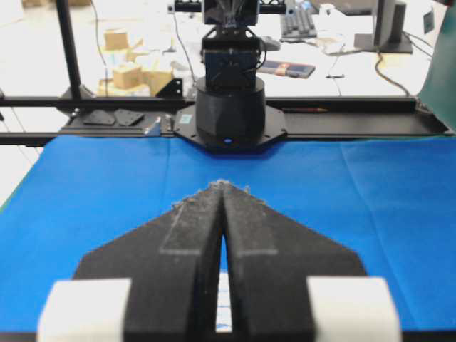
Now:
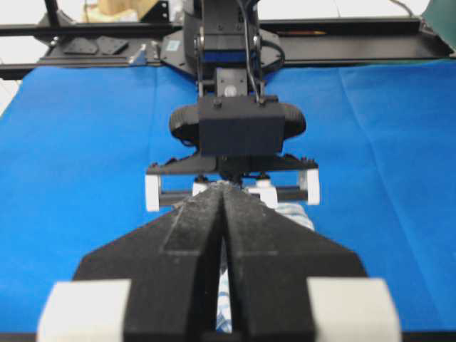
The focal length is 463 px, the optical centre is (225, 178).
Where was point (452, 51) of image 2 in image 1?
[446, 129]
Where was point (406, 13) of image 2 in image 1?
[403, 93]
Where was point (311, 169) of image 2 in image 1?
hidden
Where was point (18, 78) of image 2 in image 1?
[40, 146]
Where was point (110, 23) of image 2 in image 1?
[127, 97]
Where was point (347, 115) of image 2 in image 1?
[348, 186]
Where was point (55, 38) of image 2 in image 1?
[76, 109]
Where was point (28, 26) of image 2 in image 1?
[51, 98]
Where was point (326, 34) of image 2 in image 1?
[328, 111]
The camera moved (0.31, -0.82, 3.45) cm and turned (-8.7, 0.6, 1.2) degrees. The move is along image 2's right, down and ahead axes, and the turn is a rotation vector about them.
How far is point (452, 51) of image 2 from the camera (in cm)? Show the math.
Same point in image 1: (446, 129)
Lens distortion: small
Corrected for the turn = (446, 129) rotated by (8.7, -0.6, -1.2) degrees = (445, 52)
Disparity in x = 445 − 452 = -7 px, too small to triangulate
Depth by eye ≈ 84.7 cm
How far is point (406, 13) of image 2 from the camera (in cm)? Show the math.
Same point in image 1: (403, 93)
Lens distortion: small
Corrected for the turn = (403, 93) rotated by (8.7, -0.6, -1.2) degrees = (402, 14)
Disparity in x = 402 − 406 = -4 px, too small to triangulate
Depth by eye ≈ 104.5 cm
